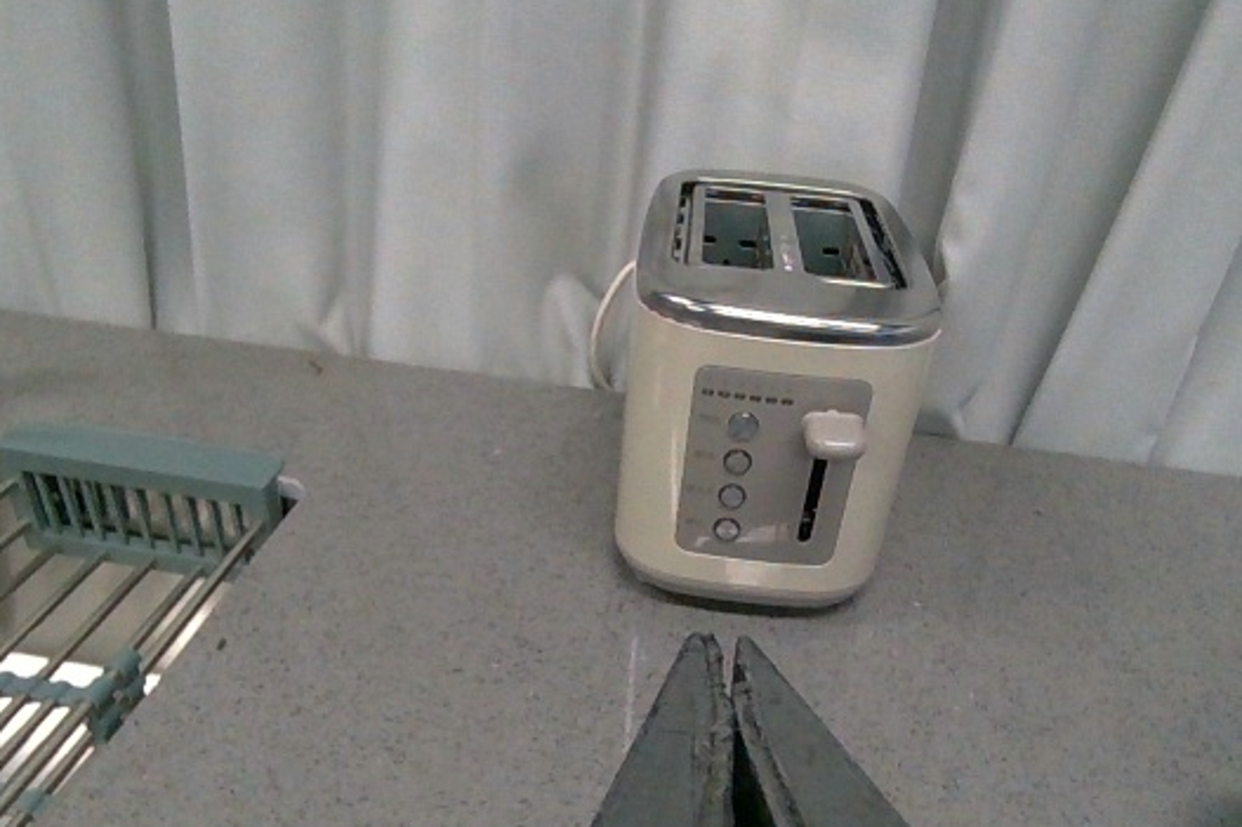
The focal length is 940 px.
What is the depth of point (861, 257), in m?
0.518
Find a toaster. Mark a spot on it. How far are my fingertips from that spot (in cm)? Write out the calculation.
Where the fingertips would meet: at (714, 665), depth ≈ 10.2 cm
Toaster: at (785, 328), depth ≈ 42.8 cm
Forward = object depth - fingertip depth = 42.8 - 10.2 = 32.6 cm
Right of the fingertips ≈ 6.5 cm
Down from the fingertips ≈ -9.4 cm
Total distance = sqrt(forward^2 + right^2 + down^2) = sqrt(32.6^2 + 6.5^2 + (-9.4)^2) = 34.5 cm
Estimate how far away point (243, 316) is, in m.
0.768
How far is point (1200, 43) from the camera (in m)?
0.539
